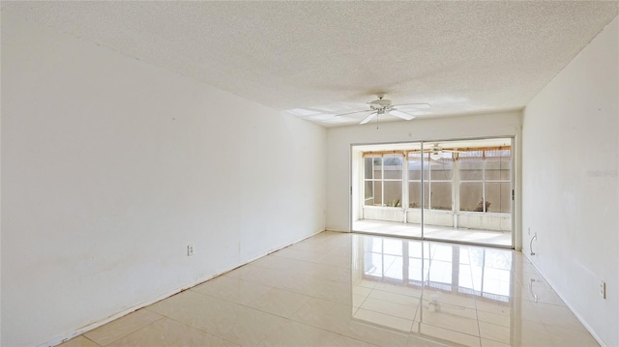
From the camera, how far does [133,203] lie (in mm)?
2633

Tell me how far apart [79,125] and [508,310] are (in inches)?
156

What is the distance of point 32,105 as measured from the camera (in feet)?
6.59

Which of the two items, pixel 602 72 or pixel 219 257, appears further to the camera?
pixel 219 257

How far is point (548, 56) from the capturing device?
2551mm

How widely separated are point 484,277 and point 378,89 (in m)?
2.60

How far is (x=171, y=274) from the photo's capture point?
9.83ft

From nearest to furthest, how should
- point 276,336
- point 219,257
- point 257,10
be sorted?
point 257,10, point 276,336, point 219,257

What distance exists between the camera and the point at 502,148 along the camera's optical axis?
6.47 meters

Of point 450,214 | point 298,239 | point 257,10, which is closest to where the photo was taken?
point 257,10

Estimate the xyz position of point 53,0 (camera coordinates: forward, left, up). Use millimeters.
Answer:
(1774, 1569, 1062)

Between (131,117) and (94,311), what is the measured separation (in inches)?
65.3

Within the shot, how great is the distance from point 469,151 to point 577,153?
14.5 feet

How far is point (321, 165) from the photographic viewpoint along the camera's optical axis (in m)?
6.20

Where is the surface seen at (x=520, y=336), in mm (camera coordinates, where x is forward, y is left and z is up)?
(2221, -1622, -1255)

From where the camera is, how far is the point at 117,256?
2.50 metres

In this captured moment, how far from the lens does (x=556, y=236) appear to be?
10.00 feet

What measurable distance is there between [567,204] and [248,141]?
366 centimetres

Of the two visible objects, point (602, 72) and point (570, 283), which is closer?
point (602, 72)

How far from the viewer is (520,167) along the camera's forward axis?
4.67m

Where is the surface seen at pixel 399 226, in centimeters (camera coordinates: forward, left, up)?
(690, -216, -127)

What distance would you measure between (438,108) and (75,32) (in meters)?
4.44

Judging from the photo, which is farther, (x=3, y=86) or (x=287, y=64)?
(x=287, y=64)
